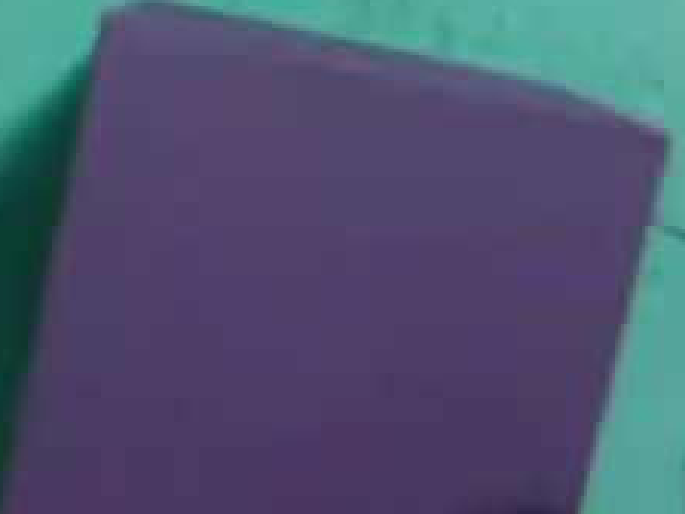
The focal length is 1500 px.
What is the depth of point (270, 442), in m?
0.142
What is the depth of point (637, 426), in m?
0.201
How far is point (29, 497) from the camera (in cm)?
14.3
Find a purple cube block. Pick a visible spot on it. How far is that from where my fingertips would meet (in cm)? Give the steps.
Where the fingertips would meet: pixel (215, 437), depth ≈ 12.1 cm
Purple cube block: pixel (340, 283), depth ≈ 14.1 cm
Ahead = object depth - fingertip depth = 14.1 - 12.1 = 2.0 cm
Right of the fingertips ≈ 1.2 cm
Down from the fingertips ≈ -1.0 cm
Straight-line distance = sqrt(ahead^2 + right^2 + down^2) = sqrt(2.0^2 + 1.2^2 + (-1.0)^2) = 2.5 cm
